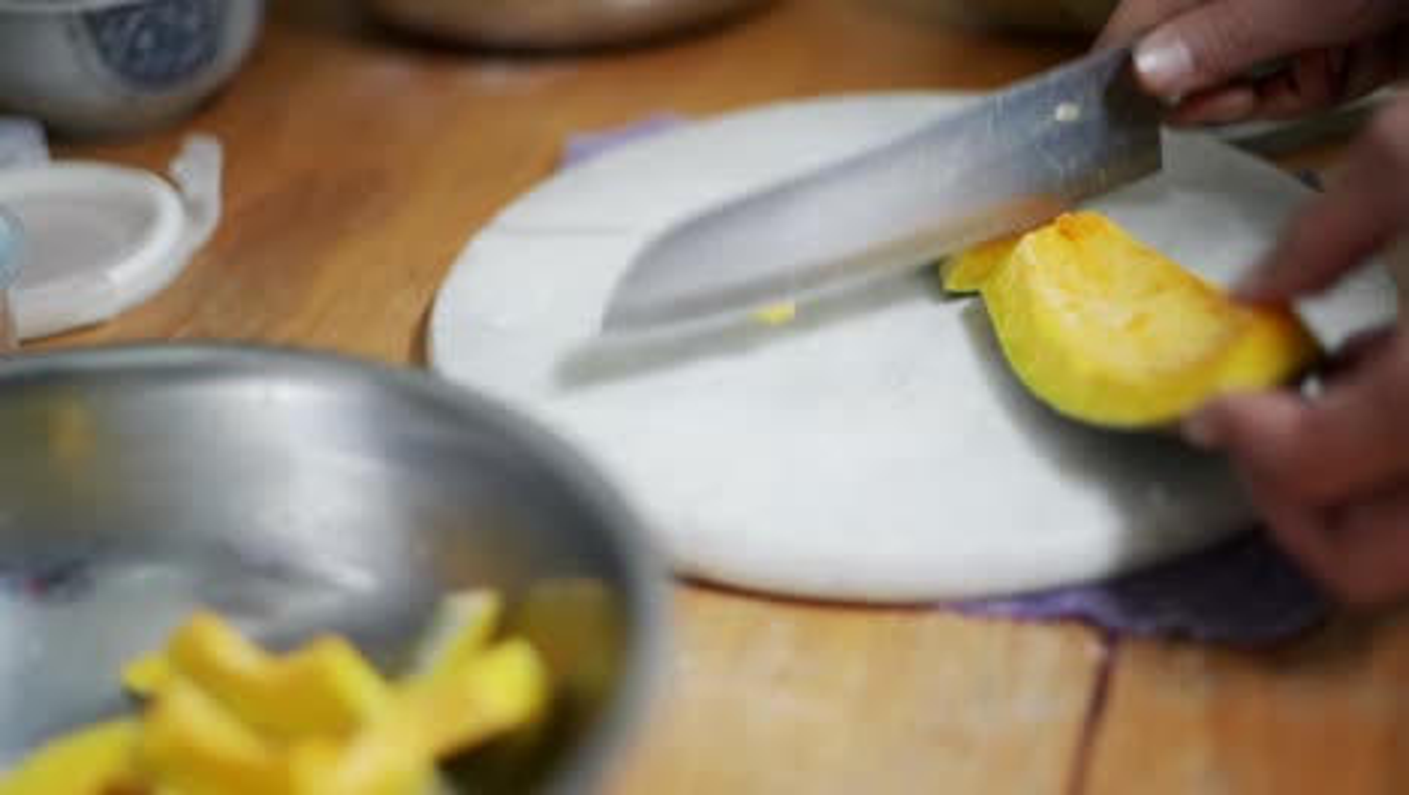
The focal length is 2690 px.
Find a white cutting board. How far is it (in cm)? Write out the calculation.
Position in the image: (847, 383)
Edge pixels: (432, 329), (1380, 320)
Span in pixels = sqrt((1380 - 432)**2 + (329 - 320)**2) = 948 px
Actual span ~ 28.9 cm
Depth = focal length * actual span / span in pixels = 2690 * 28.9 / 948 = 82.0 cm
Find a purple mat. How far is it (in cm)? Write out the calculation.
Position in the image: (1142, 597)
Edge pixels: (564, 152), (1281, 639)
Span in pixels = sqrt((1281 - 564)**2 + (639 - 152)**2) = 867 px
Actual span ~ 24.3 cm
Depth = focal length * actual span / span in pixels = 2690 * 24.3 / 867 = 75.4 cm
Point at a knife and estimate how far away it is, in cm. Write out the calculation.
Position in the image: (898, 200)
Edge pixels: (603, 320), (1157, 103)
Span in pixels = sqrt((1157 - 603)**2 + (320 - 103)**2) = 595 px
Actual span ~ 18.6 cm
Depth = focal length * actual span / span in pixels = 2690 * 18.6 / 595 = 84.1 cm
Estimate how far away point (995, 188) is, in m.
0.846
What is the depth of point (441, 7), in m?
1.097
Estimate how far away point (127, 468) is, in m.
0.751
